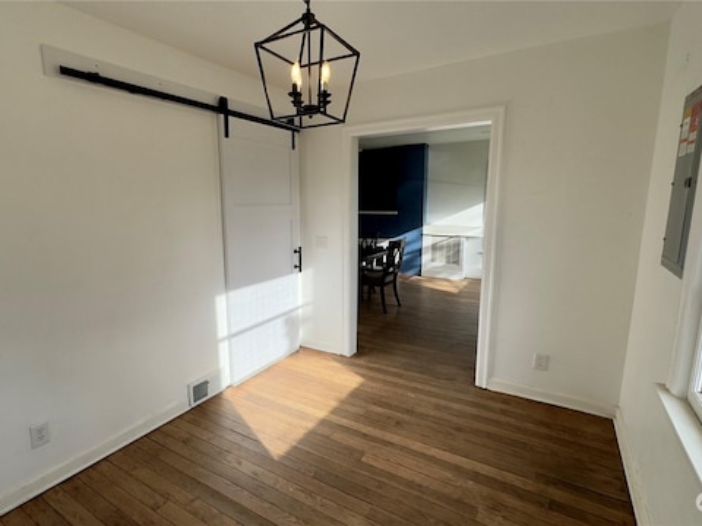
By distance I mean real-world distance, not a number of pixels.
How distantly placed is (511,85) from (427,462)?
2.50 meters

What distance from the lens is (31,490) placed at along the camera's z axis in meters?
1.79

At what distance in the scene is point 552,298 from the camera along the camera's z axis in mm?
2727

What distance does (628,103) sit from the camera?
2345mm

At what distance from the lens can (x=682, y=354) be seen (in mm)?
1510

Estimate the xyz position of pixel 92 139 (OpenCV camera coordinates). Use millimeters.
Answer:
(-1405, -670, 1929)

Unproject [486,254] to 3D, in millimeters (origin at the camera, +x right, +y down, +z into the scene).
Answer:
(1009, -60, 2884)

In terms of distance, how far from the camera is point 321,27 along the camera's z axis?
114 cm

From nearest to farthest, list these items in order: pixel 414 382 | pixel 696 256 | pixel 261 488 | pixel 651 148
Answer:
pixel 696 256 < pixel 261 488 < pixel 651 148 < pixel 414 382

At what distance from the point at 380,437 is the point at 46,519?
5.86ft

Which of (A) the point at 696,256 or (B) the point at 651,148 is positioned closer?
(A) the point at 696,256

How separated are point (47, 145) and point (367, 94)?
230 centimetres

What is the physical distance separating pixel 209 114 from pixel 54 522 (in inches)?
98.4

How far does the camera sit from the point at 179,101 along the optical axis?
2332 millimetres

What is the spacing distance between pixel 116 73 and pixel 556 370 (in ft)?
11.3

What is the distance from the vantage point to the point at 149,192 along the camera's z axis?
2.24 metres

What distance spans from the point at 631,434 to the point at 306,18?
259 centimetres

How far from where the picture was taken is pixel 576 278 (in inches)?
104

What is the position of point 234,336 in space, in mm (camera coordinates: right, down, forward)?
(-952, 599, 2959)

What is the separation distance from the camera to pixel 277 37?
119 cm

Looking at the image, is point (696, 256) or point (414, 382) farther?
point (414, 382)

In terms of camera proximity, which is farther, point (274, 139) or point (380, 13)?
point (274, 139)

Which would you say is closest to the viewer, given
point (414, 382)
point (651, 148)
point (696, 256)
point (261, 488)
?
point (696, 256)
